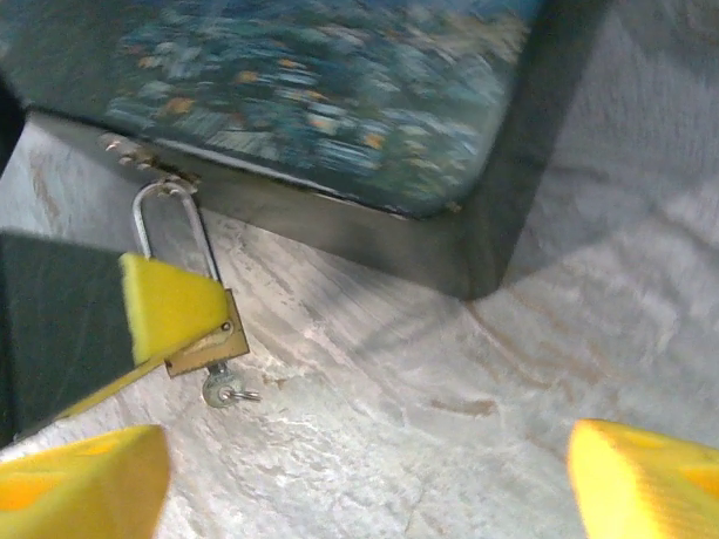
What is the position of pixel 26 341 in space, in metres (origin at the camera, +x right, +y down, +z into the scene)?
(-0.093, 0.020, 0.127)

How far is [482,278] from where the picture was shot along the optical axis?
153 millimetres

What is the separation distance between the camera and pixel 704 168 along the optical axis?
161mm

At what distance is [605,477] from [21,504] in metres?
0.097

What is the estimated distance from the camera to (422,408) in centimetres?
17.1

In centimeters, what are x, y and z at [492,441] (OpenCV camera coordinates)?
(4.6, 6.0, 15.9)

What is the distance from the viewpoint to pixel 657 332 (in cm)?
15.1

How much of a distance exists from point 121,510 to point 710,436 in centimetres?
16.0

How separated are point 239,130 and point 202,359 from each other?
0.273 feet

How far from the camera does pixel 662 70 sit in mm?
178

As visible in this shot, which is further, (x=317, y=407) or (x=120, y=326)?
(x=317, y=407)

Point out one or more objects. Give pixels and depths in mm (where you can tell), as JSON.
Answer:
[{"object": "table", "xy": [598, 284], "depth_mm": 162}, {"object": "key", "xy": [226, 391]}, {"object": "box", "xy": [340, 84], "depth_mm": 120}, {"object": "padlock", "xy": [207, 348], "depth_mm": 166}]

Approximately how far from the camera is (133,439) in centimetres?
8.2

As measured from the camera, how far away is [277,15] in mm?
138

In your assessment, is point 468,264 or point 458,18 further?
point 468,264

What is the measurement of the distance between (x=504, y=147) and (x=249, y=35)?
0.086 metres

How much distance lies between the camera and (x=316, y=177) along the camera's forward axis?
0.114m

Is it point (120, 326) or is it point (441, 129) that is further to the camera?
point (120, 326)
